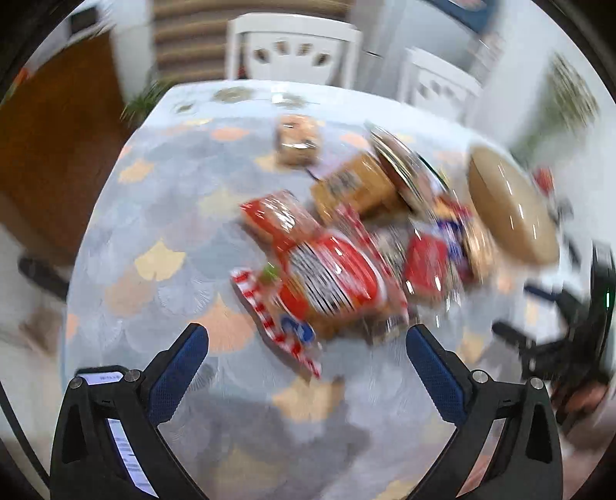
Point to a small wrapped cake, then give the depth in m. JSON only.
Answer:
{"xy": [296, 140], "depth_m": 0.258}

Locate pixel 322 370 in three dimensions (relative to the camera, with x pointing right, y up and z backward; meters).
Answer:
(0.014, -0.096, -0.183)

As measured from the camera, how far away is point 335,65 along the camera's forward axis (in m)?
0.516

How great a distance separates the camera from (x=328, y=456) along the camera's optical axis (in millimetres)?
148

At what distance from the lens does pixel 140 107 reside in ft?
3.407

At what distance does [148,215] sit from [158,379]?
8.45 inches

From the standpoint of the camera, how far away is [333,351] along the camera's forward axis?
7.55 inches

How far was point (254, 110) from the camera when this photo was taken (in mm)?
349

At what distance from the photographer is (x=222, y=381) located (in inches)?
6.49

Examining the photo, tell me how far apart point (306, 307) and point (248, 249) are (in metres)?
0.095

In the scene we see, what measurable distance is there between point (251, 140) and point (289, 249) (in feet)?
0.604

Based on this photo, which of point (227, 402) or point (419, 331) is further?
point (227, 402)

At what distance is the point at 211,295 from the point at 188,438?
0.437ft

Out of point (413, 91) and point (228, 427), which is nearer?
point (228, 427)

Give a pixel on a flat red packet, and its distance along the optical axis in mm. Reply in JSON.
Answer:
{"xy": [426, 265], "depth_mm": 178}

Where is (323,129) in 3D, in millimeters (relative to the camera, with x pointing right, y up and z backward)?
(29, 202, -337)

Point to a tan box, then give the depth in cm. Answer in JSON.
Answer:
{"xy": [356, 188], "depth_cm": 21.0}

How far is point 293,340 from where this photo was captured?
165 millimetres

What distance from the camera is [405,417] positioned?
0.171 m

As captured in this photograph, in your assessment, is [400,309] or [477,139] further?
[477,139]
